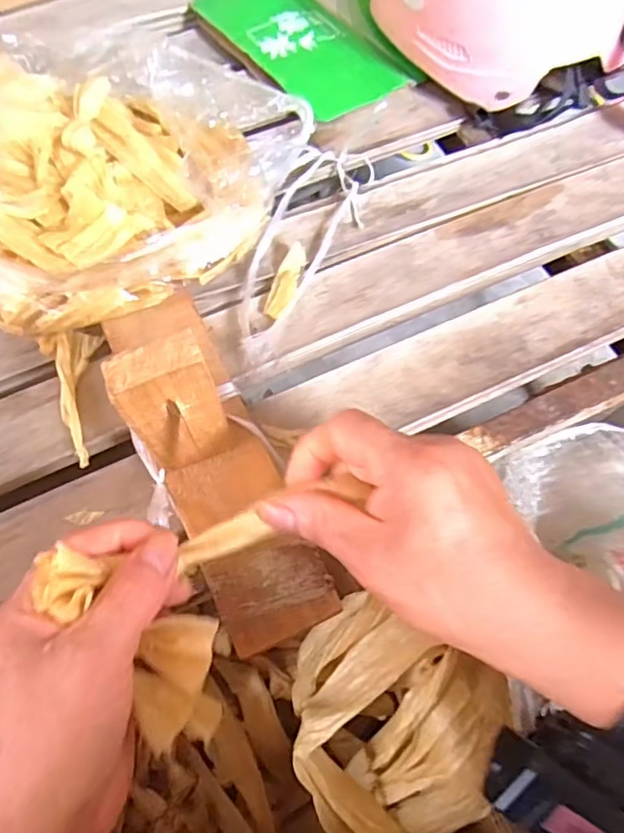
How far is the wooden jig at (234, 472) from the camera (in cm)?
30.5
